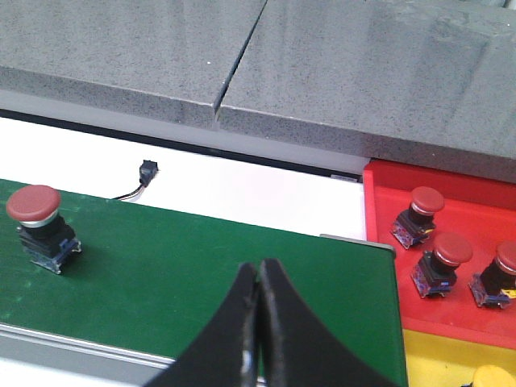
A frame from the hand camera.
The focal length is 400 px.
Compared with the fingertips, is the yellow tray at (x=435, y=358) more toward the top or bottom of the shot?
Bottom.
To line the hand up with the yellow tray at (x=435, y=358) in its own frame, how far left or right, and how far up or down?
Right: 6.8 inches, then down: 9.0 inches.
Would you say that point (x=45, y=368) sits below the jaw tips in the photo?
Yes.
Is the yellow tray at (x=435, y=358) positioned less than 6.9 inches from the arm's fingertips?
No.
